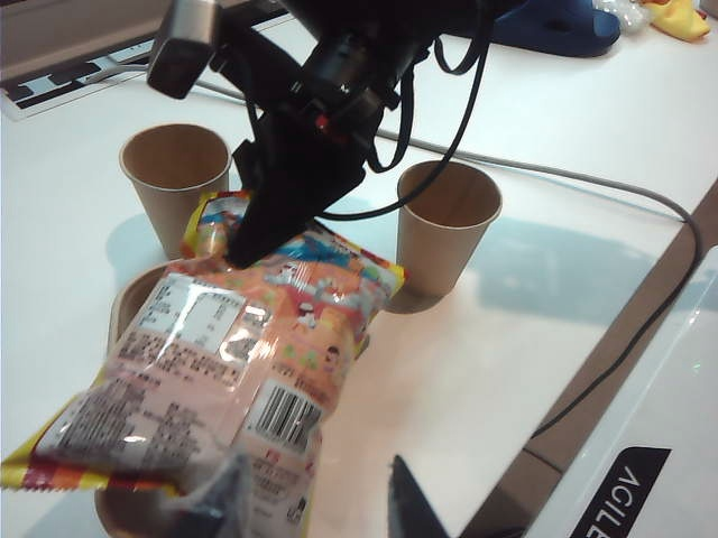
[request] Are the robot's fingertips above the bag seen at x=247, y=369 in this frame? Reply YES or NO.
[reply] NO.
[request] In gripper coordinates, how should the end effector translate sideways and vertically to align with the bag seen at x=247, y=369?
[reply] You'd move 4.6 cm to the left and 7.1 cm down.
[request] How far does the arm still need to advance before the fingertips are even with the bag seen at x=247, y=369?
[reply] Roughly 11.4 cm ahead of the tips.
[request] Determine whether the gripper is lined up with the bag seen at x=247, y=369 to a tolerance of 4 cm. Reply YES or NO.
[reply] NO.
